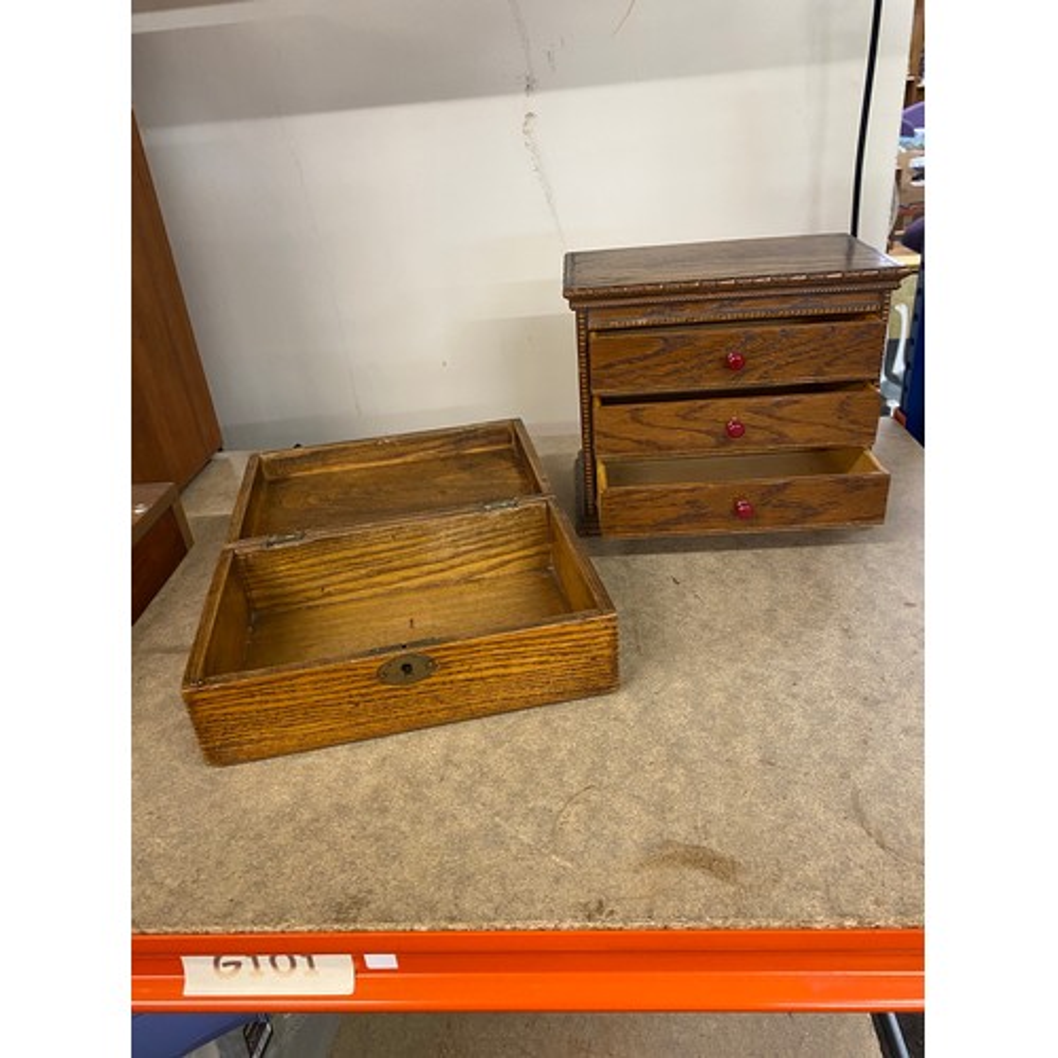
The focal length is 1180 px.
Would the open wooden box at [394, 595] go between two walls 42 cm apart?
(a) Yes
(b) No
a
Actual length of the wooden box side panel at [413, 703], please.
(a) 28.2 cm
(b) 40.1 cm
a
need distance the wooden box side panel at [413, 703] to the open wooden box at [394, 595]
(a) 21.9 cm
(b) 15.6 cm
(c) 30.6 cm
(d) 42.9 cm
b
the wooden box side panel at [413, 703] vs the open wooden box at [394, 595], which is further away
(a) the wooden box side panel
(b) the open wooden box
b
